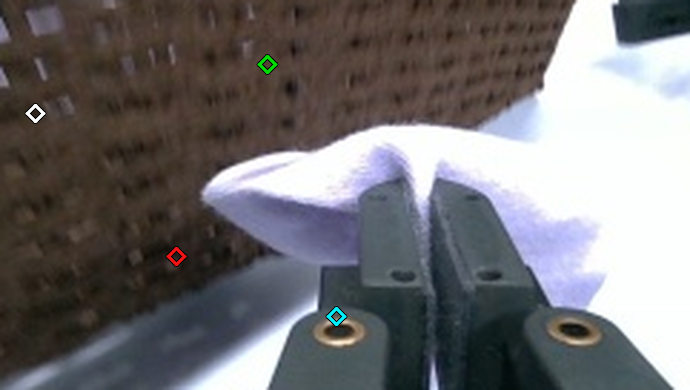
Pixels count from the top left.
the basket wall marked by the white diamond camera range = 12.2 centimeters
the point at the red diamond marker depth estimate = 18.2 centimeters
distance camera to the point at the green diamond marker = 16.3 centimeters
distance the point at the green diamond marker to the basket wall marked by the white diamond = 6.0 centimeters
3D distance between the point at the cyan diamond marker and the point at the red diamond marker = 11.9 centimeters
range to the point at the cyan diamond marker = 7.3 centimeters
